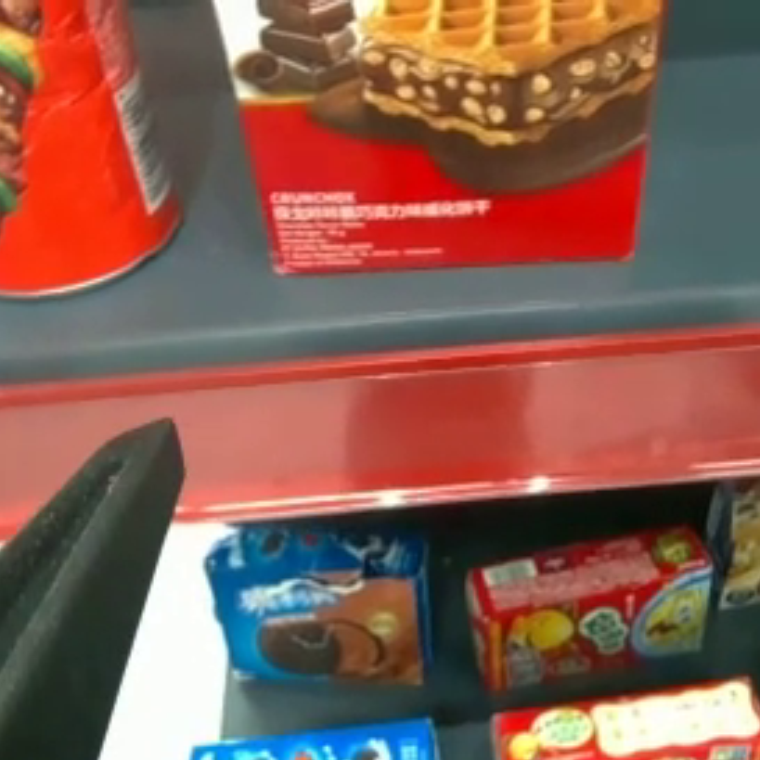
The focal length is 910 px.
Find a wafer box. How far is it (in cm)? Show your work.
Location: (446, 115)
Edge pixels: (246, 136), (647, 136)
Apparent span = 647 - 246 = 401 px
Actual span: about 9.4 cm
Distance from the camera = focal length * actual span / apparent span = 910 * 9.4 / 401 = 21.3 cm
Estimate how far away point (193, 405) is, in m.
0.224
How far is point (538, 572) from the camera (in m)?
0.561
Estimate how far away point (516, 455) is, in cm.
23.5
